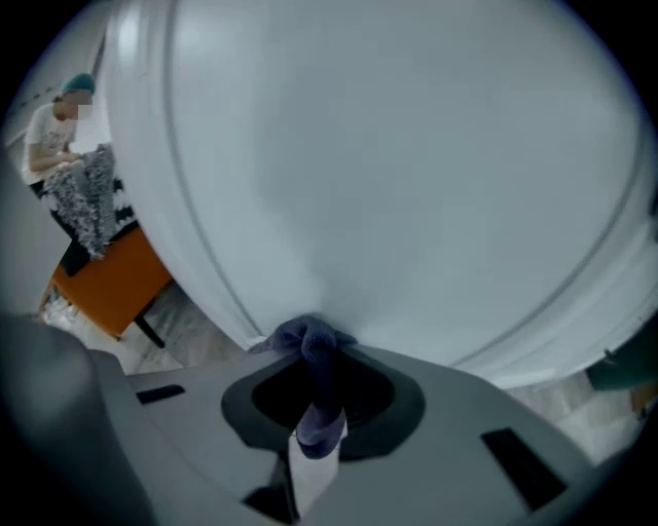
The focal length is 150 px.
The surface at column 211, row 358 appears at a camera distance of 35.5 centimetres.
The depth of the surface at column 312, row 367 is 8.4 centimetres.
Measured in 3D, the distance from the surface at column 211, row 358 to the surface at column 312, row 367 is 48.0 centimetres.
